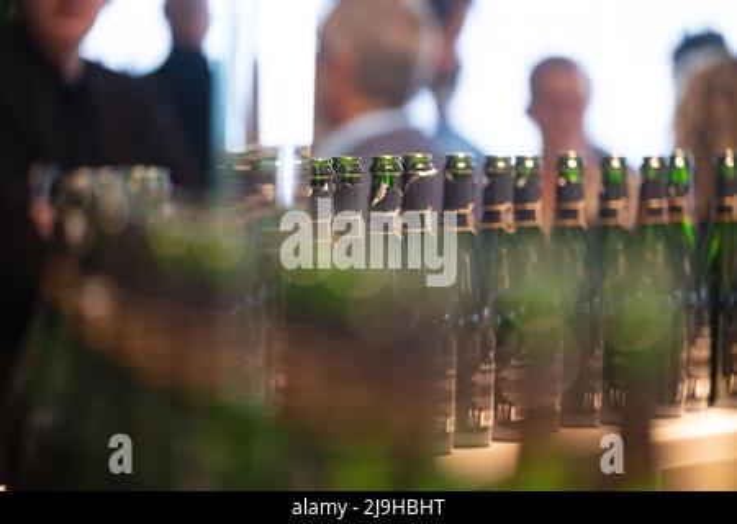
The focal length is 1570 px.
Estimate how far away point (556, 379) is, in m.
1.583
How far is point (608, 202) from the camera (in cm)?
158.3
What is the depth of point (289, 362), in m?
1.579
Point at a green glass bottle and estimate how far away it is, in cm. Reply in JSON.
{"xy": [428, 298], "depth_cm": 159.2}
